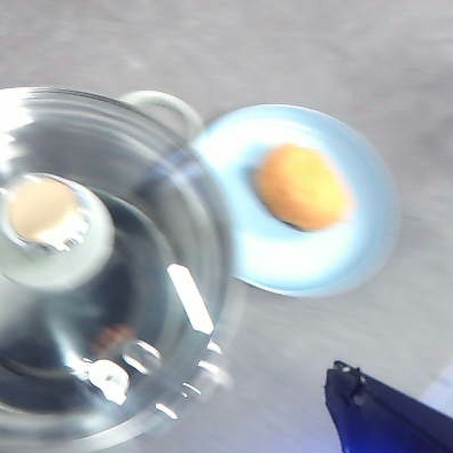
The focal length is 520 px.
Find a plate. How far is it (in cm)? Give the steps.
Location: (281, 258)
Endpoints: (275, 104), (335, 293)
Size in pixels = sqrt((335 - 275)^2 + (293 - 104)^2) = 198 px
Actual size ≈ 20.3 cm
Distance from the camera = focal length * actual size / size in pixels = 520 * 20.3 / 198 = 53.3 cm
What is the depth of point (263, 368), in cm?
45.8
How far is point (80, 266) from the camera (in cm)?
29.3
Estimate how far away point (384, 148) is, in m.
0.546
